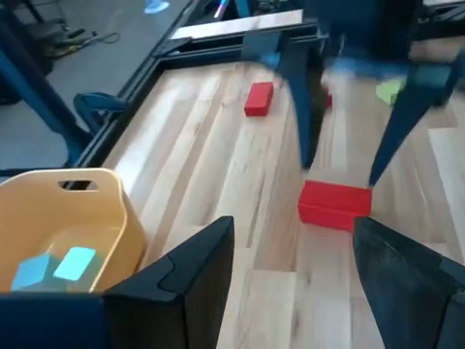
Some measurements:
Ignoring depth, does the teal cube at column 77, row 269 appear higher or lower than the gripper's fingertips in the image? lower
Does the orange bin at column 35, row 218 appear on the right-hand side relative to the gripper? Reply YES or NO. NO
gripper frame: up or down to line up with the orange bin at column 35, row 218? down
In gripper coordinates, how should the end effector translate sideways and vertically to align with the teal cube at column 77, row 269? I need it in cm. left 18 centimetres, down 11 centimetres
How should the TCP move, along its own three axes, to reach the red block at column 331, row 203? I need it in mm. right 44 millimetres, down 58 millimetres, forward 150 millimetres
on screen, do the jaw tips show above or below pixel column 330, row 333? above
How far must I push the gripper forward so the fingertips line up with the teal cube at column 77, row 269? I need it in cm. around 13 centimetres
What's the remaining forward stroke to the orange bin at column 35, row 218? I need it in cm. around 19 centimetres
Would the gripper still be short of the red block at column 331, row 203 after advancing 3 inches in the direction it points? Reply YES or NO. YES
